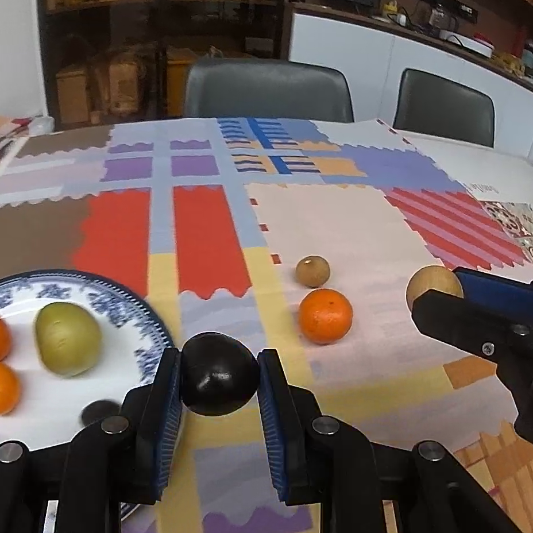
Let's figure out how wide the big orange at (327, 313) is. Tell me briefly.
0.038 metres wide.
Which is closest to the camera between the big orange at (327, 313) and the green fruit at (68, 336)? Tell me briefly.
Should be the green fruit.
